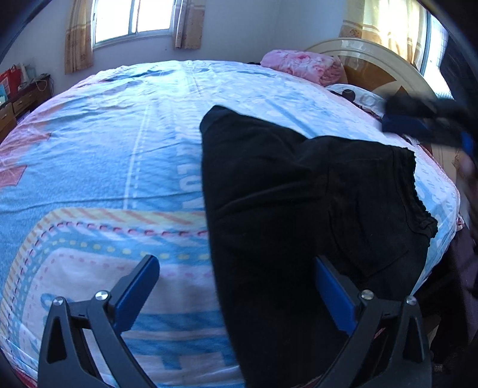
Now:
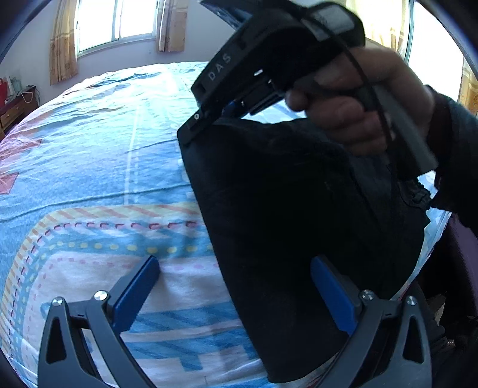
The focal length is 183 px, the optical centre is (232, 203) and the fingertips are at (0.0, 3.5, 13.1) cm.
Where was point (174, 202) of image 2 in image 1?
[170, 211]
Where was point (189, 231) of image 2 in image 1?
[181, 240]
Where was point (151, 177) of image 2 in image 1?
[150, 183]
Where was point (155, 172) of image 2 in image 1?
[155, 178]
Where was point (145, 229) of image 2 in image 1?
[141, 235]
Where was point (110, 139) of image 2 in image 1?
[116, 139]
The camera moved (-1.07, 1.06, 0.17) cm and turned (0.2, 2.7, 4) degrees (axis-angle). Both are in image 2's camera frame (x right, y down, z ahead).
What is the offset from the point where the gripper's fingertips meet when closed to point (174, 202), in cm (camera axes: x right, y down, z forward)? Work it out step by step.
In image 1: (170, 211)
Lens distortion: small
With the camera's turn undone = (170, 211) rotated by (-0.2, -2.7, -4) degrees = (161, 216)
Shift in y = 216 - 202 = 14 px
Pixels from centre = 216 - 203 = 13 px
Depth = (focal length * move down - pixels from centre * move ahead) / shift = (183 * 1.06 - 13 * 0.17) / 14 = (193.98 - 2.21) / 14 = 191.77 / 14 = 13.7 cm
Right of the camera: about -4.5 cm
Down from the camera: about -0.1 cm
Offset = (right, down, depth) - fingertips = (-4.5, -0.1, 13.7) - (0.0, 3.5, 13.1) = (-4.5, -3.6, 0.6) cm
Would closing now pinch that exact spot? no
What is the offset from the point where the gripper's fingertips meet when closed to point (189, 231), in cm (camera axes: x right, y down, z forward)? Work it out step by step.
In image 1: (181, 240)
Lens distortion: small
With the camera's turn undone = (181, 240) rotated by (-0.2, -2.7, -4) degrees = (174, 245)
Shift in x = 174 - 189 = -15 px
Pixels from centre = 174 - 232 = -58 px
Depth = (focal length * move right - pixels from centre * move ahead) / shift = (183 * (-1.07) - (-58) * 0.17) / (-15) = (-195.81 - (-9.86)) / (-15) = -185.95 / (-15) = 12.4 cm
Right of the camera = (x - centre x) * depth / focal length = (189 - 232) * 12.4 / 183 = -2.9 cm
Down from the camera = (y - centre y) * depth / focal length = (231 - 203) * 12.4 / 183 = 1.9 cm
Offset = (right, down, depth) - fingertips = (-2.9, 1.9, 12.4) - (0.0, 3.5, 13.1) = (-2.9, -1.6, -0.7) cm
Would closing now pinch that exact spot? maybe
